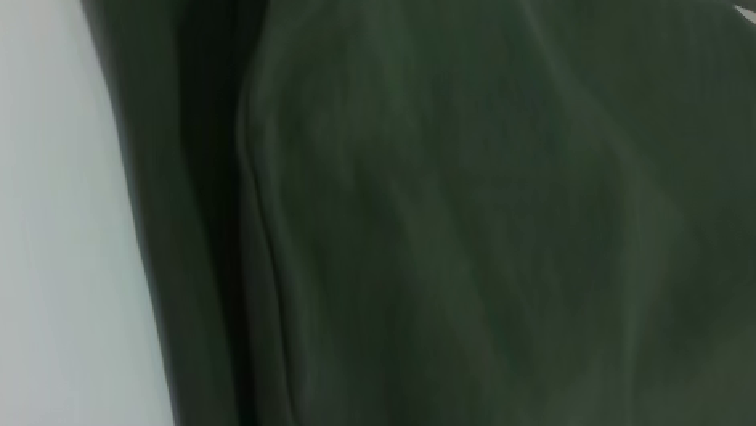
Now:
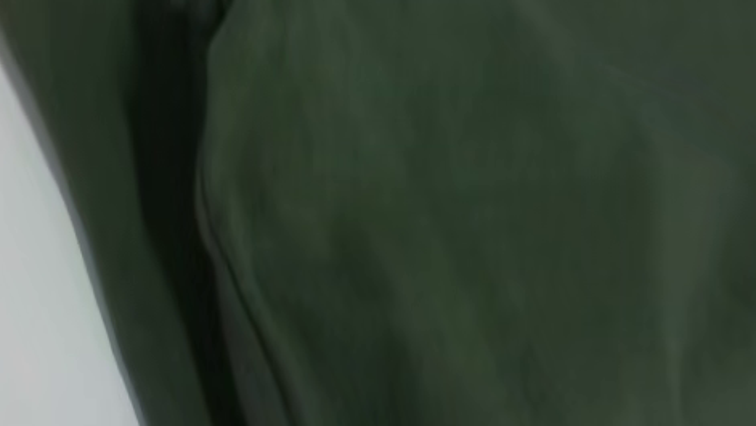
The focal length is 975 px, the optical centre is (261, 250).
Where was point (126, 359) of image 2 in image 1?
[153, 250]
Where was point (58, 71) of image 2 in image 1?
out of view
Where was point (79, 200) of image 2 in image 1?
[128, 100]
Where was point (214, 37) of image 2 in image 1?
out of view
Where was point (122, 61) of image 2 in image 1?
out of view
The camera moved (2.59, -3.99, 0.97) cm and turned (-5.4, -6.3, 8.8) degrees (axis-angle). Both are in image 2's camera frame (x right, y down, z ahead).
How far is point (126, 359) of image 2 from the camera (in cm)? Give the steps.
Match in image 1: (153, 250)
Lens distortion: small
Corrected for the turn = (153, 250) rotated by (5.4, 6.3, -8.8) degrees = (254, 167)
Shift in y = 167 − 359 = -192 px
Pixels from centre = 167 − 250 = -83 px
Depth = (focal length × move down − pixels from centre × move ahead) / shift = (975 × (-3.99) − (-83) × 0.97) / (-192) = (-3890.25 − (-80.51)) / (-192) = -3809.74 / (-192) = 19.8 cm
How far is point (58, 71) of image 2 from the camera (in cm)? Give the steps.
Match in image 1: out of view, so can't triangulate
Depth ≈ 21.3 cm
